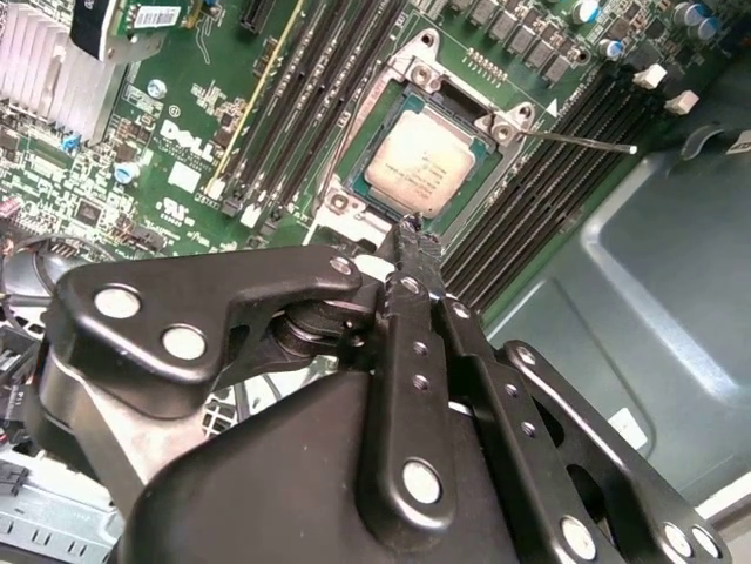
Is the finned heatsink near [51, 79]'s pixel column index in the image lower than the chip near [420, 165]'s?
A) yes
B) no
A) yes
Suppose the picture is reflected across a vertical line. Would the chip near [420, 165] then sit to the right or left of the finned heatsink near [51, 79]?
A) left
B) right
A) left
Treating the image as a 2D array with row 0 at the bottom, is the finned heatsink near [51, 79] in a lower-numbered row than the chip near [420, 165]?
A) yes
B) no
B) no
